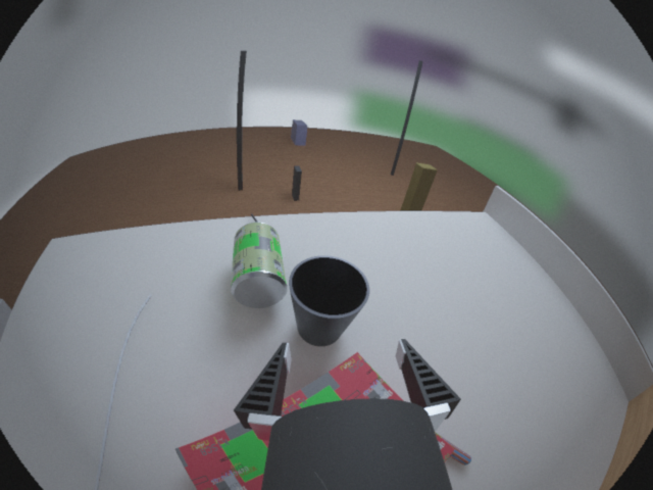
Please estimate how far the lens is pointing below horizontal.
39°
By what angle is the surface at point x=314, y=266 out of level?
81°
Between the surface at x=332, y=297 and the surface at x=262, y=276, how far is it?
98 mm
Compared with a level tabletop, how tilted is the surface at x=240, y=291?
90°
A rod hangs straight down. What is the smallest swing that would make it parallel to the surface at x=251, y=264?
79°
